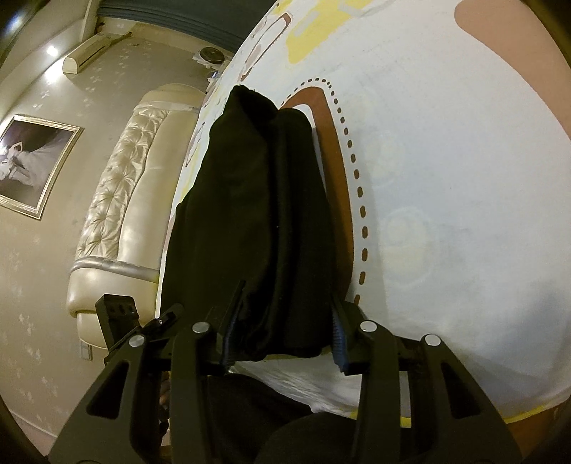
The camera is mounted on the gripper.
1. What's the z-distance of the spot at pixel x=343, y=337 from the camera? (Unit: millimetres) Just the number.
75
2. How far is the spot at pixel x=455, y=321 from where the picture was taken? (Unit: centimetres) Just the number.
6.3
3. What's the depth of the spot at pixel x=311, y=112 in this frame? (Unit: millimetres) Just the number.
181
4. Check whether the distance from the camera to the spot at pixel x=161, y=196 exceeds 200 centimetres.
No
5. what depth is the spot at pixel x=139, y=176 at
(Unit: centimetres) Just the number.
114.1
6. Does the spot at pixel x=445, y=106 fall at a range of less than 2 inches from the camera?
No
